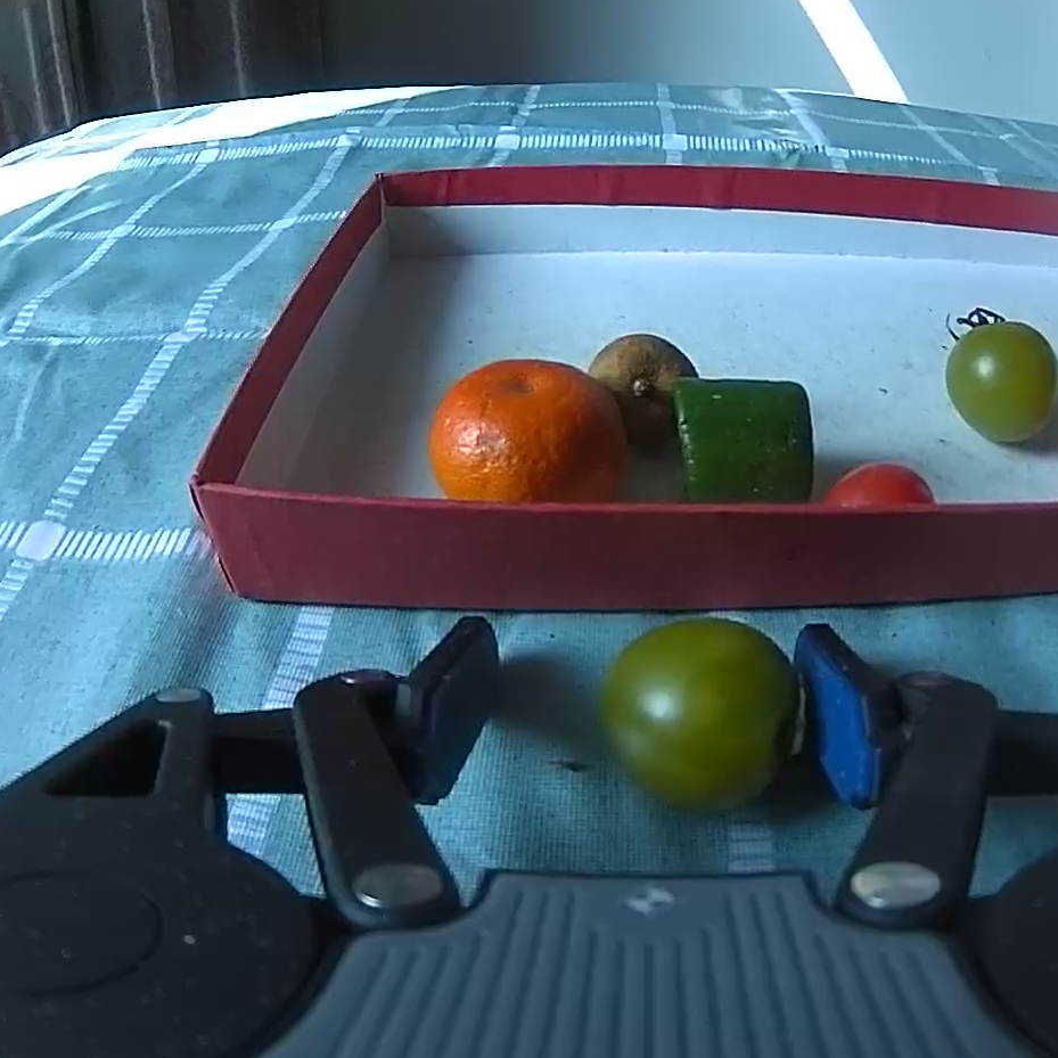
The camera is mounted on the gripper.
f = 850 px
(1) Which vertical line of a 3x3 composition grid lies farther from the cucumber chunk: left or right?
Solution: left
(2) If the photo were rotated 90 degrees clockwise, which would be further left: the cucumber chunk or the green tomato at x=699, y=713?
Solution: the green tomato
